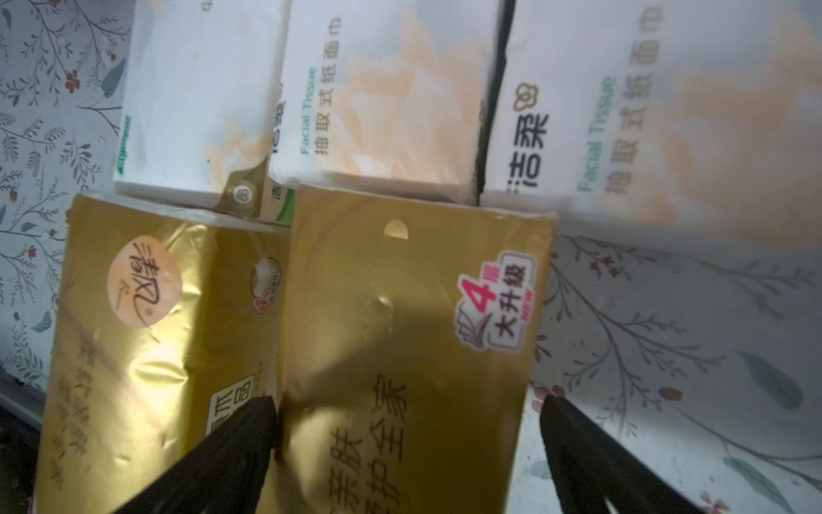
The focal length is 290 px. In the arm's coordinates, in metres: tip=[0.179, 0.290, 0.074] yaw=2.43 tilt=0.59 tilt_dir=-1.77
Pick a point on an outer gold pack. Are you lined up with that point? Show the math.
Outer gold pack: at (443, 395)
Spot straight below the gripper: (409, 416)
Error right in the image ≈ 0.015 m
Error up in the image ≈ 0.015 m
Image right, in the arm's axes = (cos(yaw), sin(yaw)) = (cos(2.43), sin(2.43)) = (-0.757, 0.653)
Image up, in the arm's axes = (-sin(yaw), cos(yaw)) = (-0.653, -0.757)
Move = error right · image right + error up · image up = 0.015 · (-0.757, 0.653) + 0.015 · (-0.653, -0.757) = (-0.021, -0.002) m
Goal = tip + move = (0.179, 0.290) + (-0.021, -0.002) = (0.158, 0.288) m
Length of the move = √((-0.021)² + (-0.002)²) = 0.021 m
Lined up (within 0.02 m)? 0.021 ≥ 0.02, so no
